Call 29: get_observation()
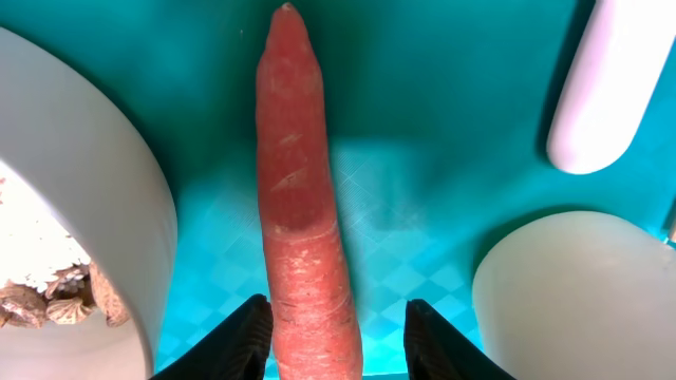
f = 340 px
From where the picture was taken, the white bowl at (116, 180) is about 7.2 cm away.
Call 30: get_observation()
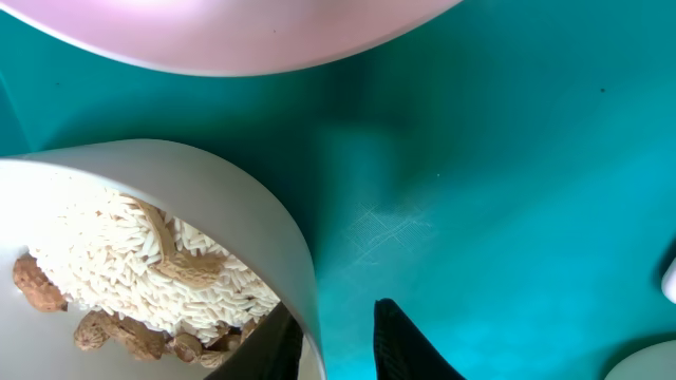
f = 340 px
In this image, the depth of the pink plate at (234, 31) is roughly 8.4 cm.
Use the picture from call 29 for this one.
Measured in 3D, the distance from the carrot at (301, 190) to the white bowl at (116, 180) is 3.9 cm.
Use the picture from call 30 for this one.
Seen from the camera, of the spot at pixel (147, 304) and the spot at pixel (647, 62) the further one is the spot at pixel (147, 304).
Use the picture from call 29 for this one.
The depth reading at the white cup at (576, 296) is 9.0 cm.
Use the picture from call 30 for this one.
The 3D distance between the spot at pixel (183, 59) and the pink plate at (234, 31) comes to 1.4 cm.
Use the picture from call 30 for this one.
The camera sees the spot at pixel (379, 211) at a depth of 11.5 cm.
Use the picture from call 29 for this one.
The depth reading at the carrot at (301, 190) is 8.2 cm.
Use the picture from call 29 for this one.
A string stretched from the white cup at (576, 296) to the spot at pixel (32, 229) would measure 14.2 cm.
